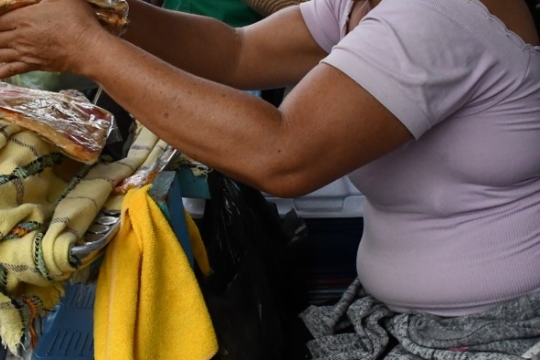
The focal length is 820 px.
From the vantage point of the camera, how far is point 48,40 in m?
1.20

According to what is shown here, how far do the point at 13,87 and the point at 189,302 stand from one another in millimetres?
475

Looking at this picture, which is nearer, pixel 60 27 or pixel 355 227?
pixel 60 27

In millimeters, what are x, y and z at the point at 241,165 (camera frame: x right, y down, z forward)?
(-42, -21, 1179)

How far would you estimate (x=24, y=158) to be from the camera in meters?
1.12

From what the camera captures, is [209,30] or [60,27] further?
[209,30]

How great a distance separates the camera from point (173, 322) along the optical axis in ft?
3.82

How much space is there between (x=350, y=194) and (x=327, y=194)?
71 millimetres

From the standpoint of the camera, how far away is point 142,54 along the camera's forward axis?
121 centimetres

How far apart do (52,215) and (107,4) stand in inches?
14.7

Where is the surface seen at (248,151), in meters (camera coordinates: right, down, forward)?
(-0.03, -0.04, 1.17)

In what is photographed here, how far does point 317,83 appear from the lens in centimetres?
120

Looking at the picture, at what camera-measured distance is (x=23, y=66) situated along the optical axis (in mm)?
1254

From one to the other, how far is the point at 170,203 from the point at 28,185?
301 mm

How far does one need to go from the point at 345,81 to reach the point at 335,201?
3.92 feet

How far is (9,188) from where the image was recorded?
1.05 meters

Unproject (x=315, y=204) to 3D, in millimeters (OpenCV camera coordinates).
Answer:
(129, 72, 2360)

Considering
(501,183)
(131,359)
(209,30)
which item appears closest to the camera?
(131,359)

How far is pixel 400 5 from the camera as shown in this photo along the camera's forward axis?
1.25 meters

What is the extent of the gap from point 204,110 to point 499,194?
21.0 inches

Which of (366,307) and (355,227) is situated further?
(355,227)

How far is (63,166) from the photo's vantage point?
4.19 ft

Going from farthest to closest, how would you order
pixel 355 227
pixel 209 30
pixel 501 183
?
1. pixel 355 227
2. pixel 209 30
3. pixel 501 183
